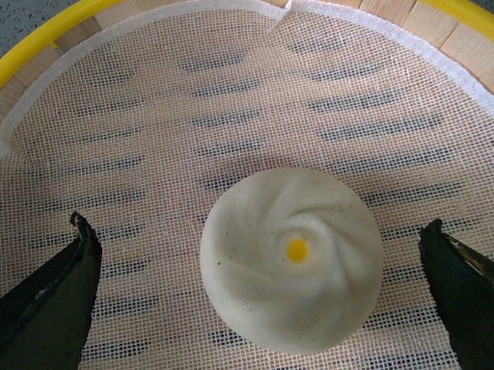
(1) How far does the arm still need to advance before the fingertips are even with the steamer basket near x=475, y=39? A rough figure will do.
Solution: 5 centimetres
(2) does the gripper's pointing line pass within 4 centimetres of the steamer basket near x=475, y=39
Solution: no
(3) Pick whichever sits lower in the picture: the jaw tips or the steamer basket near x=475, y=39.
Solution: the jaw tips
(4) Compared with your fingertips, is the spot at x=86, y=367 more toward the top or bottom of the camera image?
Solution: bottom
